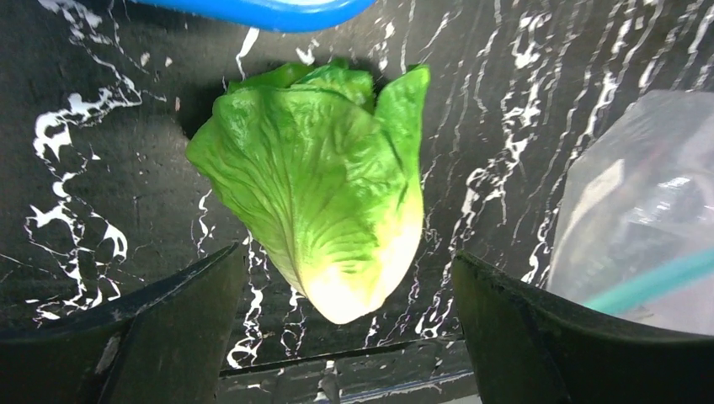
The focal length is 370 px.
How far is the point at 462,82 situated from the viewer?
29.2cm

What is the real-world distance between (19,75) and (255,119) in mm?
125

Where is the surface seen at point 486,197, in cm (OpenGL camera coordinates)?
(13.6, 0.8, -36.4)

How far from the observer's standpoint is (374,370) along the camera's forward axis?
0.424 meters

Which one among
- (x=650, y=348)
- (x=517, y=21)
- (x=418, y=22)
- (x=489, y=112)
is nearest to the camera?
(x=650, y=348)

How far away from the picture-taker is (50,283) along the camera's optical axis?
0.233 m

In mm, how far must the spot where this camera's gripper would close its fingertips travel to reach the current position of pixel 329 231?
45

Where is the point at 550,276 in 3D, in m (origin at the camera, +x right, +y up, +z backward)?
(0.266, -0.095, -0.481)

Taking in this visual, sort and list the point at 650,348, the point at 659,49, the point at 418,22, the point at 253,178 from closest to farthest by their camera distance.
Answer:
the point at 650,348, the point at 253,178, the point at 418,22, the point at 659,49

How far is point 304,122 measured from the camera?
0.170 meters

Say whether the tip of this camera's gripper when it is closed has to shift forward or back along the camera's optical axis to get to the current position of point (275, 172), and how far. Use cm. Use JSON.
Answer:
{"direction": "forward", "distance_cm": 3.3}

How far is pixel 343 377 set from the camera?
0.405m

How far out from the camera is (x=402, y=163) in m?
0.187

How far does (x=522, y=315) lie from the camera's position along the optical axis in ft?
0.266

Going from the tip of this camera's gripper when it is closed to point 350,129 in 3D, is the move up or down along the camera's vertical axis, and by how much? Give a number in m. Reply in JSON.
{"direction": "up", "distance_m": 0.054}

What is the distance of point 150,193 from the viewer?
0.233 metres

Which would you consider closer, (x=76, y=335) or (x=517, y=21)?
(x=76, y=335)

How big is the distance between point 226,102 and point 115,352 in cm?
13.6

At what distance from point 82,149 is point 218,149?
0.087 metres

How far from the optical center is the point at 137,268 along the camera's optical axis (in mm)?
252

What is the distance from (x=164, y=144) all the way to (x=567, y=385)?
0.763ft

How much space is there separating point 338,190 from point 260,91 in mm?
60

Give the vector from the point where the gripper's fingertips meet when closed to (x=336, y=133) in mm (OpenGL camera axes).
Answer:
(-5, 52, -20)

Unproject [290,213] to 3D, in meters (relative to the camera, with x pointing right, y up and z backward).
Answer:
(-0.031, -0.004, -0.188)

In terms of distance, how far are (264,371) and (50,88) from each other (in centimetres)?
28.7

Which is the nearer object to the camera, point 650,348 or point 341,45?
point 650,348

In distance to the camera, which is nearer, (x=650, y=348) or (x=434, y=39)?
(x=650, y=348)
